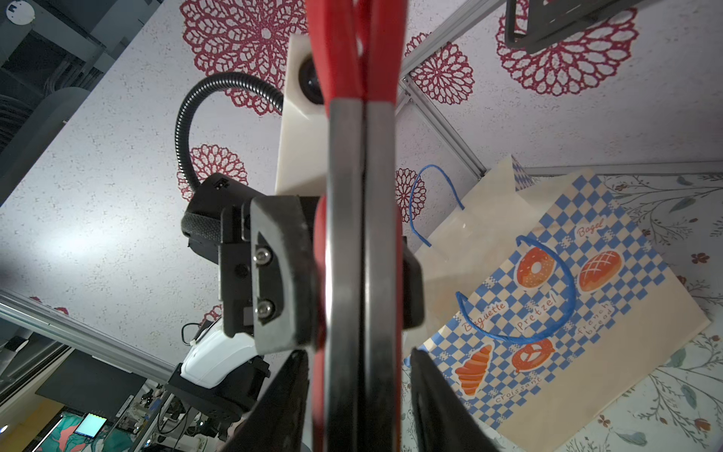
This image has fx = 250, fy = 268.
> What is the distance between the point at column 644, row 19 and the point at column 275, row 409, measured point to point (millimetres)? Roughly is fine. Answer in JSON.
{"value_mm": 586}
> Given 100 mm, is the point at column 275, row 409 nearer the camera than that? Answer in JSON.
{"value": true}
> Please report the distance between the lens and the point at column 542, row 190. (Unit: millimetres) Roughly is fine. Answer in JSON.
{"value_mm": 282}
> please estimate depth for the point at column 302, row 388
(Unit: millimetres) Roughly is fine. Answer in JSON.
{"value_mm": 88}
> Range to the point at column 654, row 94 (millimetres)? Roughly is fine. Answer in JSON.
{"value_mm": 408}
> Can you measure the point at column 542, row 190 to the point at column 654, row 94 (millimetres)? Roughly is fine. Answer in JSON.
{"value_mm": 340}
